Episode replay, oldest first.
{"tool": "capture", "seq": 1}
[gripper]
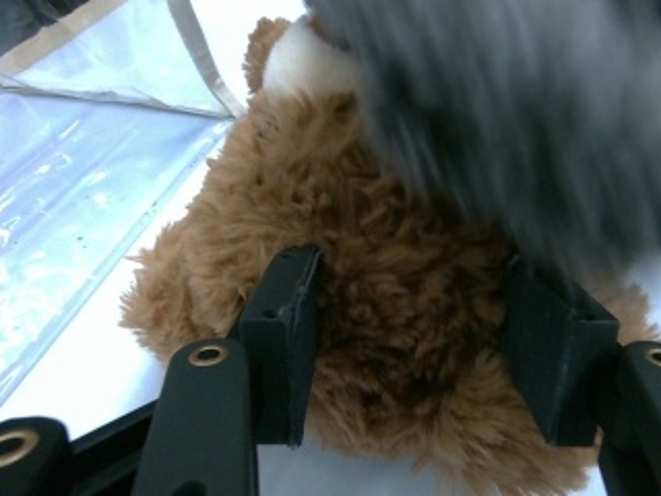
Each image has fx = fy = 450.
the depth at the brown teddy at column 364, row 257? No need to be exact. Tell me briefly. Roughly 9 centimeters.
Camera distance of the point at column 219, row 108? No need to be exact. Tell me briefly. Somewhere near 30 centimeters.
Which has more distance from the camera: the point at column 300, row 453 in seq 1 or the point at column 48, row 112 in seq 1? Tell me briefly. the point at column 48, row 112 in seq 1
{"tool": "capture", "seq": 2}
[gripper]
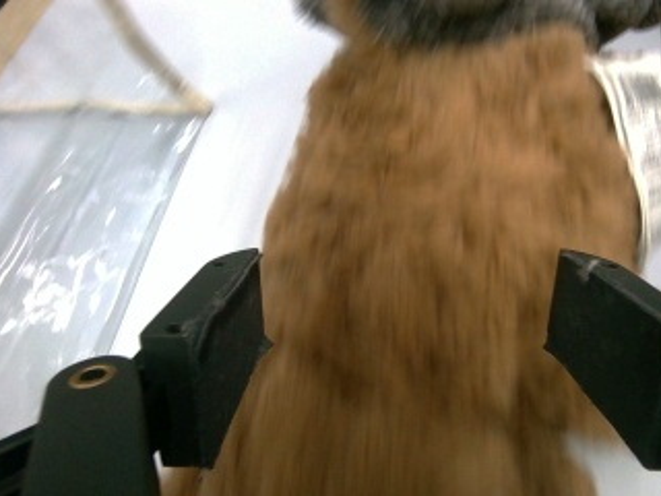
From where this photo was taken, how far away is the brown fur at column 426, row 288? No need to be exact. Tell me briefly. 14 centimeters or so.
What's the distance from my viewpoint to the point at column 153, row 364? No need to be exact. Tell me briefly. 7 centimeters or so.
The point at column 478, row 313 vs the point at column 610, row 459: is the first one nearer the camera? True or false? true
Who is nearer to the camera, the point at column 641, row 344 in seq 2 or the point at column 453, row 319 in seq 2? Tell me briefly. the point at column 641, row 344 in seq 2
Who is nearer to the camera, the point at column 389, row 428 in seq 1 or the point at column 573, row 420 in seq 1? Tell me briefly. The point at column 573, row 420 in seq 1, by the look of it.
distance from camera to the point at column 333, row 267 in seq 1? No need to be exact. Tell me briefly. Somewhere near 10 centimeters.
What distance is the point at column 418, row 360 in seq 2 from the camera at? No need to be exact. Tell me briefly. Around 13 centimeters.
